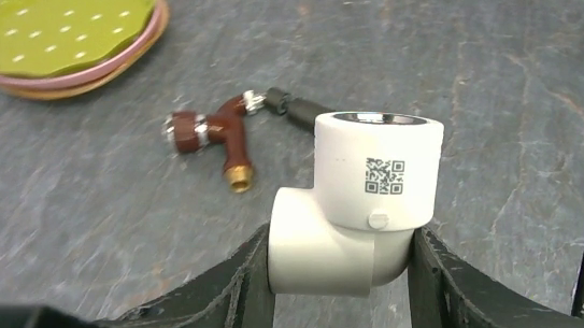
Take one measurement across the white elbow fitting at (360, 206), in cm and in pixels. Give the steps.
Physical span ≈ 4.8 cm
Edge pixels: (276, 196), (431, 215)
Apparent span = √((431 − 276)² + (215 − 196)²) = 156 px
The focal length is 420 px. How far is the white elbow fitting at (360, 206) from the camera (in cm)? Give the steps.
Distance from the camera = focal length × physical span ÷ apparent span = 420 × 4.8 ÷ 156 = 12.9 cm
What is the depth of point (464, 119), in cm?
42.2
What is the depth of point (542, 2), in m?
0.524
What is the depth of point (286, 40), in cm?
48.8
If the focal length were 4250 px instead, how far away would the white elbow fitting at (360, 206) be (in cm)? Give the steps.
Distance from the camera = focal length × physical span ÷ apparent span = 4250 × 4.8 ÷ 156 = 130.8 cm
